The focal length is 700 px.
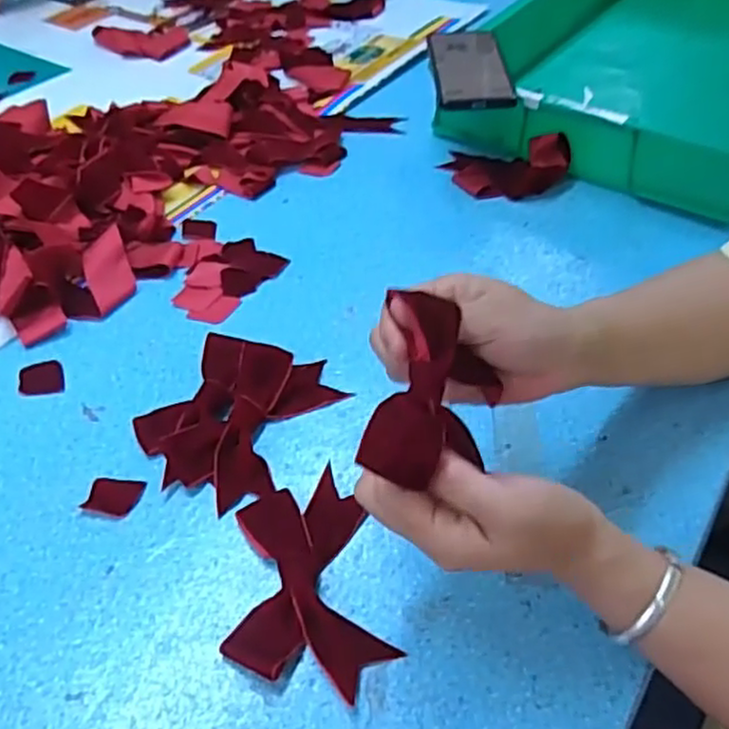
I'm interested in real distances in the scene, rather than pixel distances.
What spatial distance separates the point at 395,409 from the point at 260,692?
0.183m

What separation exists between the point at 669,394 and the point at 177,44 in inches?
32.45

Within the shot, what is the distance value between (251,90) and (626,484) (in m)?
0.601

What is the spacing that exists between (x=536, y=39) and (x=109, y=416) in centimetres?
73.8

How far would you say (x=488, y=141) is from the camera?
777 millimetres

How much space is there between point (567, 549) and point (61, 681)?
29.1 cm

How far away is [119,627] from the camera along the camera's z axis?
0.421 meters

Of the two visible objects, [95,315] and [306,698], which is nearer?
[306,698]

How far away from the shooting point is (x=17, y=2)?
3.662 ft

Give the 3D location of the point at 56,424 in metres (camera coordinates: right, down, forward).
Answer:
(-0.231, 0.045, 0.528)

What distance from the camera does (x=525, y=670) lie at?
1.311ft

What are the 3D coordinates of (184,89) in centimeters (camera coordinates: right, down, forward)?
(-23.3, -35.6, 91.0)

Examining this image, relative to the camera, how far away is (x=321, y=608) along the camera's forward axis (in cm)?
41.8

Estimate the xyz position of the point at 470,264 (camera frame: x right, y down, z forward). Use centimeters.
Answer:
(9.8, -9.2, 64.9)

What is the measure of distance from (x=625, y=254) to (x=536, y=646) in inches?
15.38

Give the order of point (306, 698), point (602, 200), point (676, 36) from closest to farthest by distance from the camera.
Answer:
point (306, 698) → point (602, 200) → point (676, 36)

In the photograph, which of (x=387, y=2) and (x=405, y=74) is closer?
(x=405, y=74)

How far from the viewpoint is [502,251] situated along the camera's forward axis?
2.168 feet

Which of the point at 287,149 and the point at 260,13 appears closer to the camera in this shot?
the point at 287,149

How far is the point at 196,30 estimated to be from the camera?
1009mm

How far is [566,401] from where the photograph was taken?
535 mm

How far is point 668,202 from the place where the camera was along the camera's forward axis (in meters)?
0.695

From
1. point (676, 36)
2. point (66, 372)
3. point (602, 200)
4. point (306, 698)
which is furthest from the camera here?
point (676, 36)
